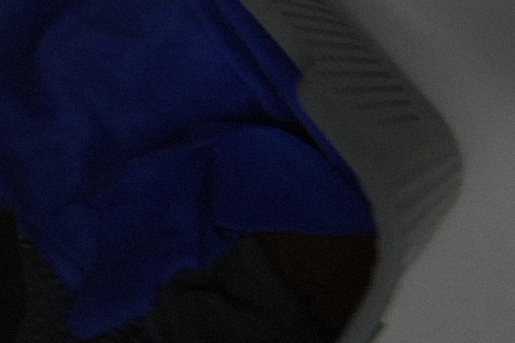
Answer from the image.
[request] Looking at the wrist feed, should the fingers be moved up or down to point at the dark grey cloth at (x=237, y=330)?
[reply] down
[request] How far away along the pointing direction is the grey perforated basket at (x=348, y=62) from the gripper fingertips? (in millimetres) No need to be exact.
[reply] 246 millimetres
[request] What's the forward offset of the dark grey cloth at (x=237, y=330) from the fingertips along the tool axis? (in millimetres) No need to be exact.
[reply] 244 millimetres
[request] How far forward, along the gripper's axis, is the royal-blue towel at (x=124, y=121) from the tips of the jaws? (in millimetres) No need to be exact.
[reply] 317 millimetres
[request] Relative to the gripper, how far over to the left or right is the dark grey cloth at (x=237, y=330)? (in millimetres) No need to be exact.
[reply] left: 34 millimetres
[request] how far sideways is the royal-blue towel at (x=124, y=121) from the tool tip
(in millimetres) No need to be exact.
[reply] left: 109 millimetres
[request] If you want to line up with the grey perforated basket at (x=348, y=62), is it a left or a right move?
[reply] right
